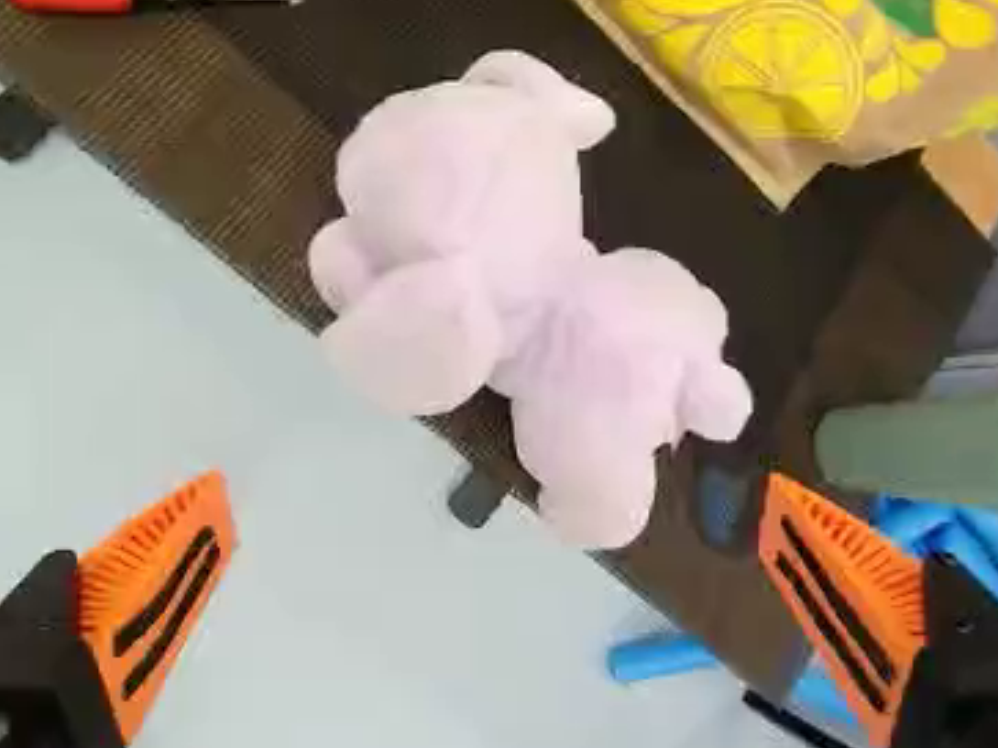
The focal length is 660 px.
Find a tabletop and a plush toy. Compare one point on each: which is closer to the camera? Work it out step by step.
Tabletop: at (251, 122), depth ≈ 41.9 cm
Plush toy: at (466, 193), depth ≈ 27.4 cm
Comparison: 27.4 < 41.9
Answer: plush toy
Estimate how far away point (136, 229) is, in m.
0.93
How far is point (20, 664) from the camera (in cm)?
11.0
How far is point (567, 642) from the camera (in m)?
1.10
